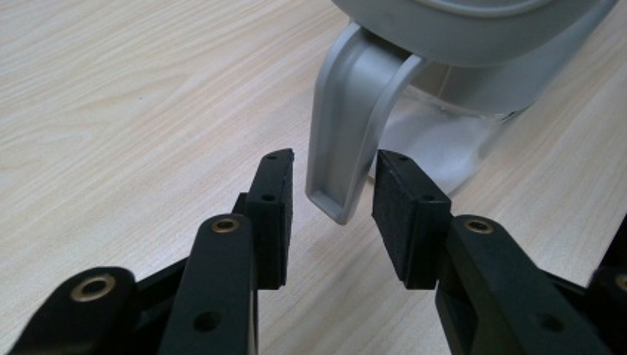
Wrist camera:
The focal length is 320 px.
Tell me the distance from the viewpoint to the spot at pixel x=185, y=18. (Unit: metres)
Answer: Roughly 0.245 m.
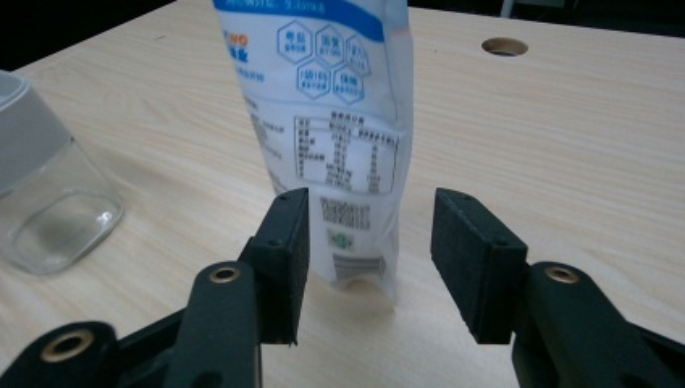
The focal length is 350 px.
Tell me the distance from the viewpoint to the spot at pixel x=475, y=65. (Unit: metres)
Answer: Roughly 0.370 m.
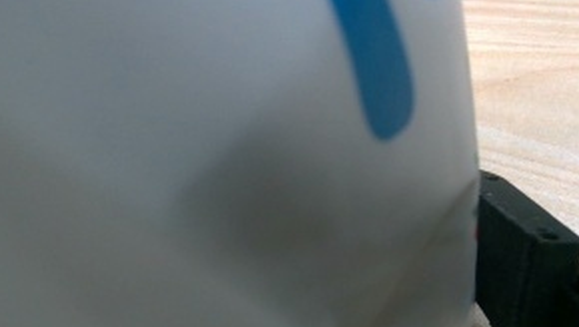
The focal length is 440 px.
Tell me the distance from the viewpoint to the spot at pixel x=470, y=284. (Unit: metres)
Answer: Roughly 0.084 m.
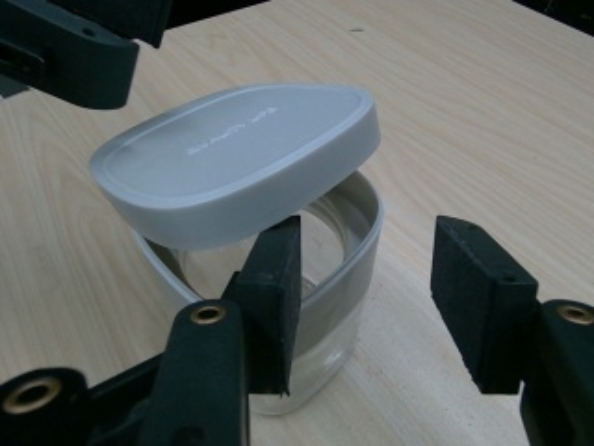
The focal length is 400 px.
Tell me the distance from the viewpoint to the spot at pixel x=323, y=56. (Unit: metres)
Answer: Roughly 0.390 m.
